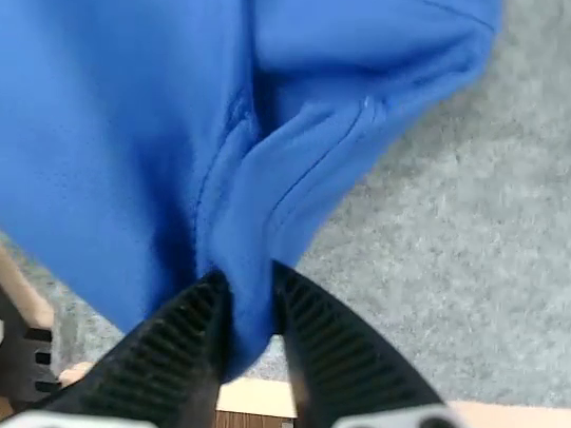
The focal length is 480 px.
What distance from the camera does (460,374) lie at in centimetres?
23.2

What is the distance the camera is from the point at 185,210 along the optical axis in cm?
15.9

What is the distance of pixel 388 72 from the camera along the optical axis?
0.154 meters

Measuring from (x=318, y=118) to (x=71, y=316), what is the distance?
0.144 metres

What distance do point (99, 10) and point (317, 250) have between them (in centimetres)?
11.7

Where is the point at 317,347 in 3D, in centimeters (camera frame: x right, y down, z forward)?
(0.7, 2.8, 10.2)

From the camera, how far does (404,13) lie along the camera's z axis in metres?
0.144

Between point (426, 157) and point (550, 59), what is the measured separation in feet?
0.177

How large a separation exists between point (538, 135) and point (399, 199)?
5.7 centimetres

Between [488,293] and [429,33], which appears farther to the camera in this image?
[488,293]

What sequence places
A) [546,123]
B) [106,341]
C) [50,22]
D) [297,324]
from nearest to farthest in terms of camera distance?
[297,324] → [50,22] → [546,123] → [106,341]

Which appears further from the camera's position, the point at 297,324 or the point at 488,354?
the point at 488,354

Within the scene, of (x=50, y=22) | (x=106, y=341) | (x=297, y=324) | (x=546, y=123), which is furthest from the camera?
(x=106, y=341)

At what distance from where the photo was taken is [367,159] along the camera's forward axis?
0.159 m

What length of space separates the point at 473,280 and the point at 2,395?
224 millimetres

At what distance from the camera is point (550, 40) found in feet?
0.558

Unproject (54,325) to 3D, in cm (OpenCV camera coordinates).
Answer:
(-10.3, 5.0, 21.3)

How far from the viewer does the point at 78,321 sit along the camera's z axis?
0.700ft

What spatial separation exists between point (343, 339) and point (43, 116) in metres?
0.116

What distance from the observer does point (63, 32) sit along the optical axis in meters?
0.143

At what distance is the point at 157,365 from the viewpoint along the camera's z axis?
0.092 metres

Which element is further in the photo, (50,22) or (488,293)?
(488,293)

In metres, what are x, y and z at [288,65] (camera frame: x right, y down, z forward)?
(0.001, -0.047, 0.152)
